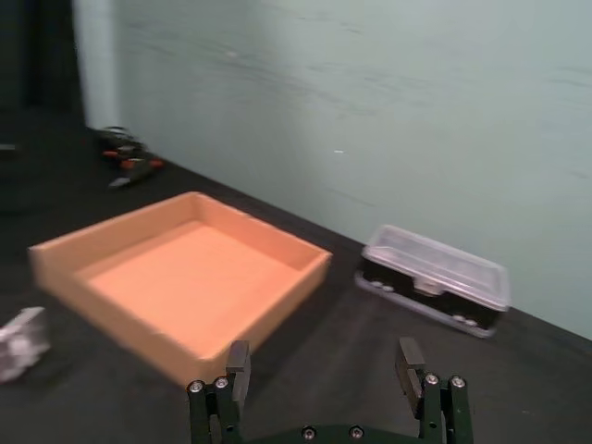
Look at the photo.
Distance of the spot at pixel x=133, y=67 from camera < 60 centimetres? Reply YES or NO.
NO

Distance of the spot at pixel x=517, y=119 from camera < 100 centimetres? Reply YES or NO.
YES

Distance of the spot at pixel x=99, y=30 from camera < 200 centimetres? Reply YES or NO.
YES

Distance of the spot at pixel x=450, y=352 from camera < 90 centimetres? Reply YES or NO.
YES

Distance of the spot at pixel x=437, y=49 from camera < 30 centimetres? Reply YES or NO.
NO

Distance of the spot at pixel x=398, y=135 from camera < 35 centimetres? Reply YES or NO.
NO

